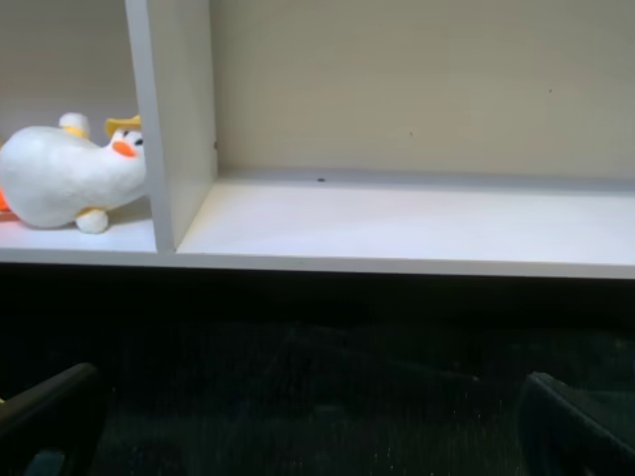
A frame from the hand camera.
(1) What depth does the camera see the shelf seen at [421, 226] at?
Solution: 0.369 m, roughly.
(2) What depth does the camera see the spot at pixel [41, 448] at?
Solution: 0.073 m, roughly.
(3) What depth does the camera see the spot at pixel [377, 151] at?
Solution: 0.486 m, roughly.
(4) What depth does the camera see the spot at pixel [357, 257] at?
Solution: 0.315 m, roughly.
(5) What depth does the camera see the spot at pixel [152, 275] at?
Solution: 0.441 m, roughly.
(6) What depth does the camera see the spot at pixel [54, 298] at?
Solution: 0.404 m, roughly.
